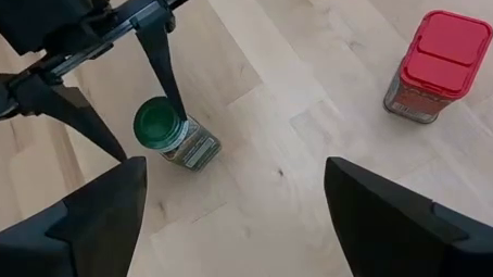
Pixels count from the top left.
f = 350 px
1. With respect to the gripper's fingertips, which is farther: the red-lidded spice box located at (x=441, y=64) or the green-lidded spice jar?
The red-lidded spice box.
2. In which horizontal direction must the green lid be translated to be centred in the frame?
Right.
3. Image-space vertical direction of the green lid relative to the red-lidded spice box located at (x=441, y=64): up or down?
Down.
